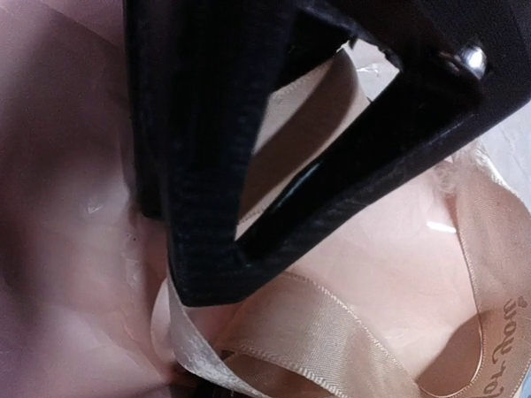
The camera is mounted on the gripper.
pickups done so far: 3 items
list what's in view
black gripper, satin ribbon with lettering, pinkish plastic-like wrapping
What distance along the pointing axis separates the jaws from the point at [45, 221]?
13 mm
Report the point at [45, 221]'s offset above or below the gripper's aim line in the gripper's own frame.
47 mm up
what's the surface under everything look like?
pale pink, shiny and wrinkled, like plastic wrap
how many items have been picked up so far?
3 items
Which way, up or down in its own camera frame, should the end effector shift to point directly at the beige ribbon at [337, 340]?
up
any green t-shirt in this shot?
no
